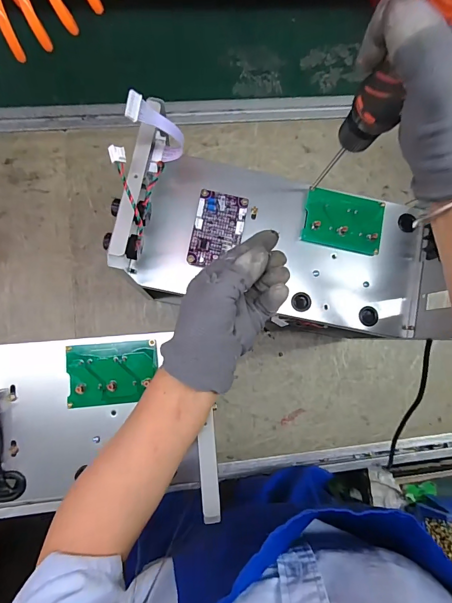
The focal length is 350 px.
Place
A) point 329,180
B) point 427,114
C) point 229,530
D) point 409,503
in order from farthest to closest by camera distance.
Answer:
point 329,180 → point 409,503 → point 229,530 → point 427,114

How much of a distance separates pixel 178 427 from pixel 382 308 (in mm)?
349

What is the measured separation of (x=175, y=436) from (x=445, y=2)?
0.32m

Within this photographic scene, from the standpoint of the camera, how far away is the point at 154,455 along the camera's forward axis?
0.29 metres

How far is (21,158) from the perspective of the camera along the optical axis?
607mm

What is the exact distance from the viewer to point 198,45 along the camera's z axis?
658 millimetres

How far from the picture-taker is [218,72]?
66.2cm

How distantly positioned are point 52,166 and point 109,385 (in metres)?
0.42

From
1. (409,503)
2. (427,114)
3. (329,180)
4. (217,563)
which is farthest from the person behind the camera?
(329,180)

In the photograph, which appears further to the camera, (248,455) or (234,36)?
(234,36)

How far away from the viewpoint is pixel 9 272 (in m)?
0.59

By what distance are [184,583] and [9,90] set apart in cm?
77.1

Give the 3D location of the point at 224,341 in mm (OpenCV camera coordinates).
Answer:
(-1, 32, 281)

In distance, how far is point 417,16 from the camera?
175mm

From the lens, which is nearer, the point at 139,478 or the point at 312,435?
the point at 139,478

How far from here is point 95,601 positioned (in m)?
0.25

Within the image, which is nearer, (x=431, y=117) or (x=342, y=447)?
(x=431, y=117)

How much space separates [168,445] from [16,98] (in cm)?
67.6

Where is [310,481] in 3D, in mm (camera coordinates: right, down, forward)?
(119, 256, 497)

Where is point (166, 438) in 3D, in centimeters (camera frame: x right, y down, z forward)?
(-4.9, 11.2, 28.7)

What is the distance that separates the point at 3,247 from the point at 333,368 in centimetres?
60.7

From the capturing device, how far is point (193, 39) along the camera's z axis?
2.151 ft

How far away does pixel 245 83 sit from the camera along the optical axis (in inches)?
26.13
